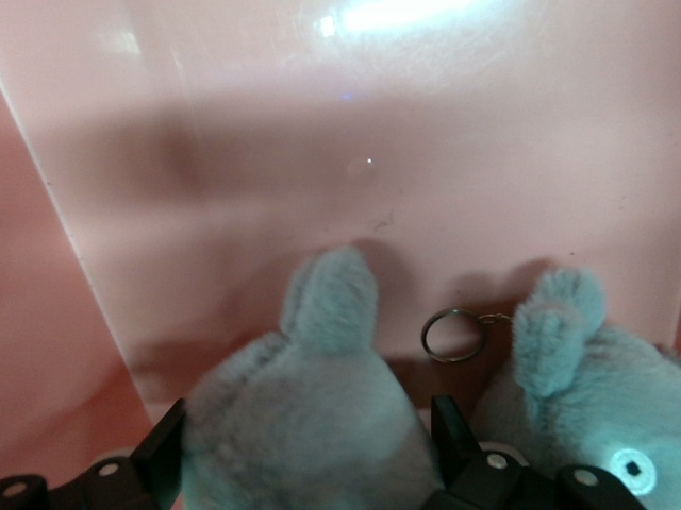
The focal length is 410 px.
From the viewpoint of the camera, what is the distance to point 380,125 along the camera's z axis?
0.411 feet

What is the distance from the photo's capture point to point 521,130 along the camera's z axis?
0.124 metres

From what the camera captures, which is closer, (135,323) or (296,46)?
(296,46)

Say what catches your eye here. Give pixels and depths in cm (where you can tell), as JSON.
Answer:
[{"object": "grey-blue plush toy", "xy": [318, 367], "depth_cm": 12.0}, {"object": "metal key ring", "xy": [452, 335]}]

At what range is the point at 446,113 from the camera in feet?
0.403

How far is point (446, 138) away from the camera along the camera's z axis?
12.6 centimetres

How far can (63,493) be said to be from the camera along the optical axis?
10.3 centimetres

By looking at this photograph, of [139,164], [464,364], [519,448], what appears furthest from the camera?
[464,364]

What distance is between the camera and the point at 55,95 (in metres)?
0.126

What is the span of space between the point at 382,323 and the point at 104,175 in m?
0.109

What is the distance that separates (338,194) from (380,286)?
3.6cm

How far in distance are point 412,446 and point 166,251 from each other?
0.104 metres

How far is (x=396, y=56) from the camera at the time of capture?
0.117 metres

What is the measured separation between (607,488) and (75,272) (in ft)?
0.571

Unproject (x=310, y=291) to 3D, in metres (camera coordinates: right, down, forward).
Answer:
(-0.010, 0.011, 0.128)

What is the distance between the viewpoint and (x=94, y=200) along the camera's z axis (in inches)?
5.49

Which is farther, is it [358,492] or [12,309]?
[12,309]

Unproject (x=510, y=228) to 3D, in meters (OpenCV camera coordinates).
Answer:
(0.056, -0.009, 0.136)
